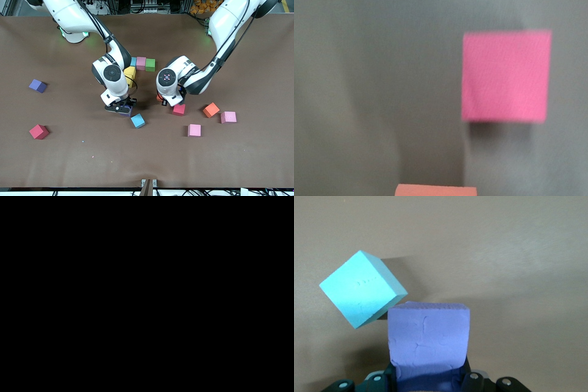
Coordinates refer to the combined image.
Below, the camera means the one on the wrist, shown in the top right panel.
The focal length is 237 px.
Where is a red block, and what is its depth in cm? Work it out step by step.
Location: (506, 76)
Endpoints: (505, 121), (507, 32)
Span in the image = sqrt((507 - 505)^2 + (121 - 32)^2) = 89 px
Physical span: about 6.2 cm
Depth = focal length * physical span / span in the image = 237 * 6.2 / 89 = 16.5 cm
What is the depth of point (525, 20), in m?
0.212
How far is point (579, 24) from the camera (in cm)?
20.5
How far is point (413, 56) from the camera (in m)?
0.233
